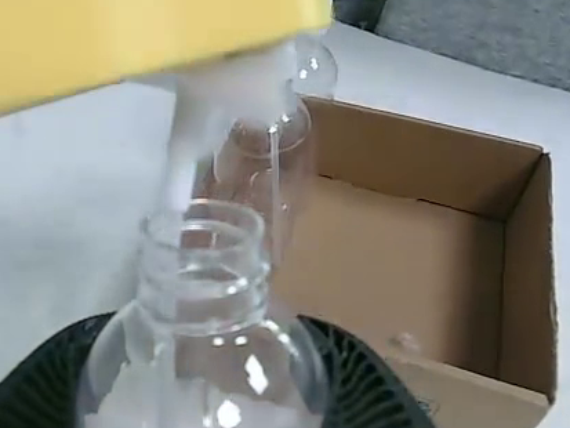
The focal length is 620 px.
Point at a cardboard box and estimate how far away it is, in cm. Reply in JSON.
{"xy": [421, 240], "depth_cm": 35.1}
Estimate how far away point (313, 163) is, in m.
0.361
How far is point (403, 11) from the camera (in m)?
0.478
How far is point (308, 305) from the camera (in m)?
0.316
